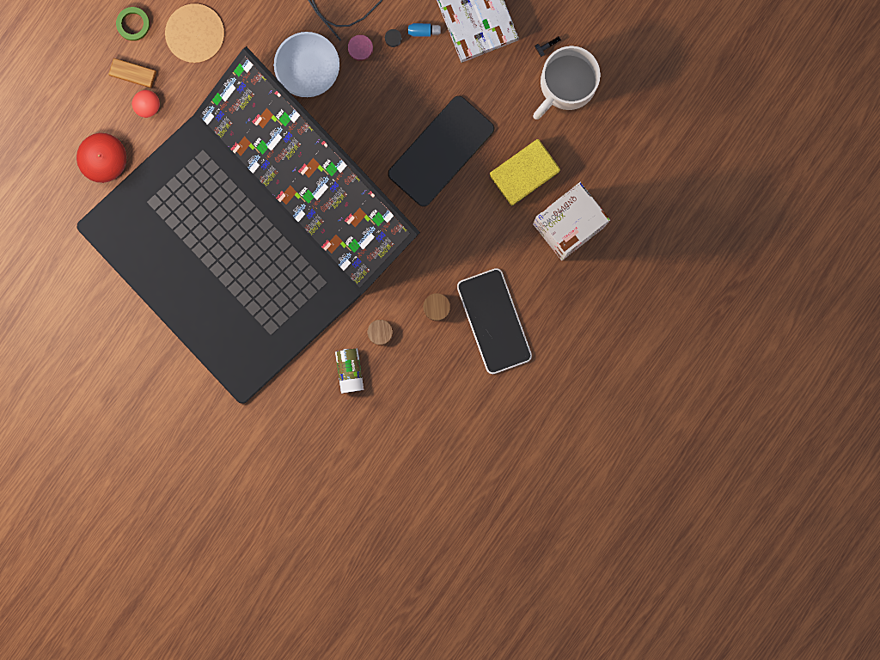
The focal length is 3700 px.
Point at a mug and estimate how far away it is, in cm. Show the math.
Location: (568, 79)
Edges: (540, 79), (595, 90)
Span in the image = √((595 - 540)² + (90 - 79)²) = 56 px
Actual span ≈ 8.1 cm
Depth = focal length · actual span / span in the image = 3700 · 8.1 / 56 = 535.2 cm
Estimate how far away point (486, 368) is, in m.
5.353
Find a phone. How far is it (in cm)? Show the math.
Location: (494, 320)
Edges: (477, 275), (511, 367)
Span in the image = √((511 - 477)² + (367 - 275)²) = 98 px
Actual span ≈ 14.2 cm
Depth = focal length · actual span / span in the image = 3700 · 14.2 / 98 = 536.1 cm
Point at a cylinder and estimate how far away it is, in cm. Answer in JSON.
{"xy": [360, 47], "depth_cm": 535.1}
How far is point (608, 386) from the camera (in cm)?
536.0
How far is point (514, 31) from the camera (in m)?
5.337
